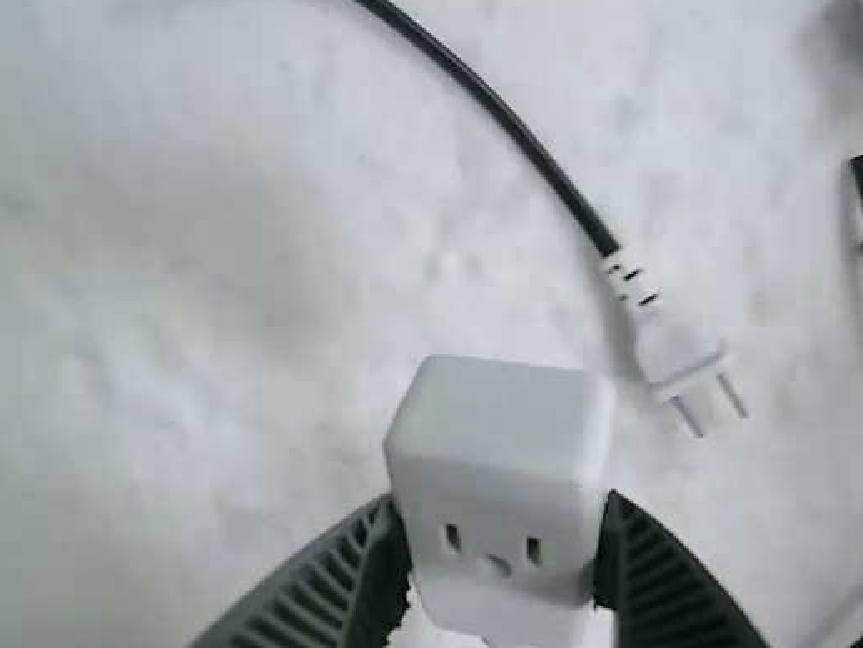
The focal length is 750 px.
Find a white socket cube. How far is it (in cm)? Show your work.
Position in the image: (501, 433)
Edges: (392, 493), (601, 517)
Apparent span = sqrt((601 - 392)**2 + (517 - 493)**2) = 210 px
Actual span ~ 3.0 cm
Distance = focal length * actual span / apparent span = 750 * 3.0 / 210 = 10.7 cm
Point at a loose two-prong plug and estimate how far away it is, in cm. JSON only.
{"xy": [685, 373], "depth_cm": 19.6}
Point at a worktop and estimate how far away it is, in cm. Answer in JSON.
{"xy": [161, 314], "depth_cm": 19.4}
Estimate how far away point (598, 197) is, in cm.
18.2
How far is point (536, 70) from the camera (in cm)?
17.1
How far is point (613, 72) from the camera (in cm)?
17.1
